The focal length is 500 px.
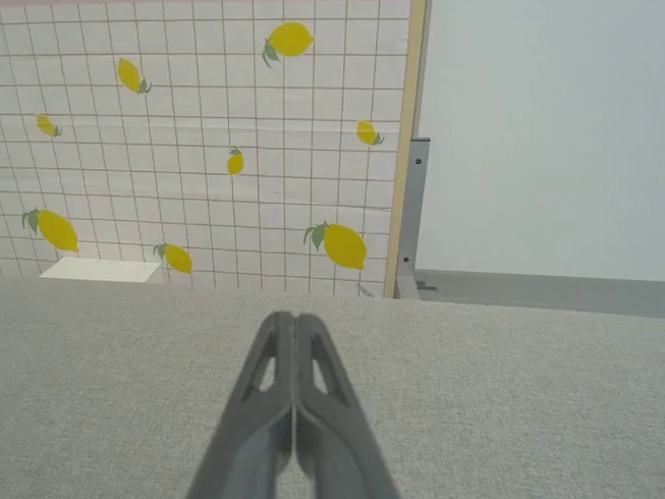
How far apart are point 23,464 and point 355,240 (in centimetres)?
73.7

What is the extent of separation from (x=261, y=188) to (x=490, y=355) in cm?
62.6

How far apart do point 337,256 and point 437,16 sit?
454mm

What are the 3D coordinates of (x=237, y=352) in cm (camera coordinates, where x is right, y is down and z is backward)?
(-6.8, 7.5, -35.3)

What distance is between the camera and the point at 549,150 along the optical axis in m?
1.015

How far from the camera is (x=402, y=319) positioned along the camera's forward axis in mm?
417

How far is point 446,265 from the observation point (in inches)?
44.42

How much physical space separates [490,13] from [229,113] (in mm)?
483

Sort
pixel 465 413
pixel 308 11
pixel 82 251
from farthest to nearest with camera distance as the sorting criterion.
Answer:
pixel 82 251 > pixel 308 11 > pixel 465 413

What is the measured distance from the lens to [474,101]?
986 mm

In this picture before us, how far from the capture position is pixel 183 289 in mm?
453

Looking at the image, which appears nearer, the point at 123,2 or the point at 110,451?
the point at 110,451

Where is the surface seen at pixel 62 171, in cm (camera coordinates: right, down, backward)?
(-51.9, -15.1, -92.7)

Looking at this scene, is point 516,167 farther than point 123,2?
Yes

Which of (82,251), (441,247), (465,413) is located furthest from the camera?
(441,247)

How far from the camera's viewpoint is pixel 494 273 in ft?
3.706

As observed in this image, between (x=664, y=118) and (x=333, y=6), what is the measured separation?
0.639m

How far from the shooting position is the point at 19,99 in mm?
875

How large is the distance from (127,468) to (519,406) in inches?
9.19

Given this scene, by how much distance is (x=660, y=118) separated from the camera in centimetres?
98.2

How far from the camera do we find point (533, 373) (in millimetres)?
354

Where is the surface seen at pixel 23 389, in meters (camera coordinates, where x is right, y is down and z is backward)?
(-0.200, 0.091, -0.301)

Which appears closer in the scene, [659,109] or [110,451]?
[110,451]
